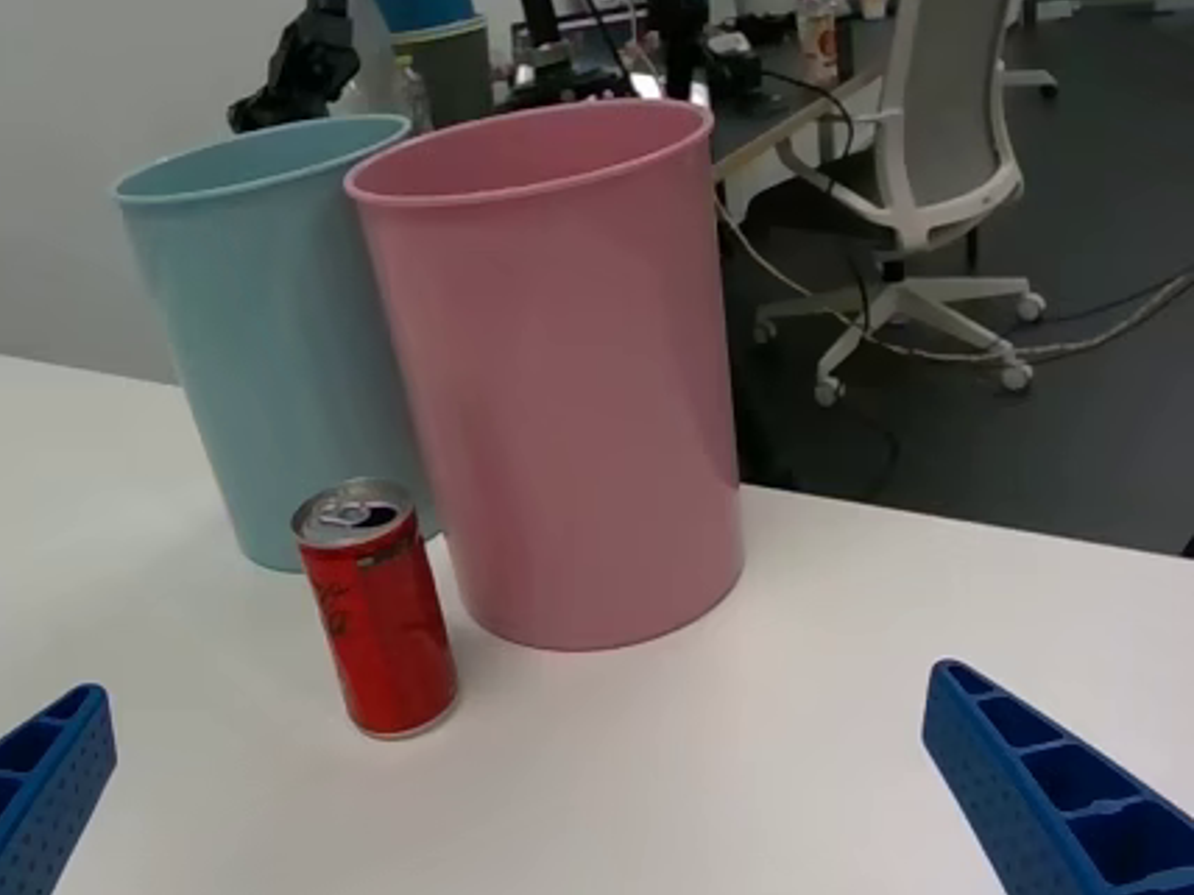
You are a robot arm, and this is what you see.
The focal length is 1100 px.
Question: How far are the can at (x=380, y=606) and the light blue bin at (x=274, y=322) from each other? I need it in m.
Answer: 0.172 m

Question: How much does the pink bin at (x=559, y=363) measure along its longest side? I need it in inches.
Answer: 10.6 in

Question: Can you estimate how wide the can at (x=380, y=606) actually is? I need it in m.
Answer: 0.049 m

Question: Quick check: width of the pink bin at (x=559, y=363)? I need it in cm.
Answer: 14.3 cm

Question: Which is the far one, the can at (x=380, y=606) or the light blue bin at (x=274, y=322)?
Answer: the light blue bin

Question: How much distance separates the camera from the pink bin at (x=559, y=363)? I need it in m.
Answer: 0.445 m

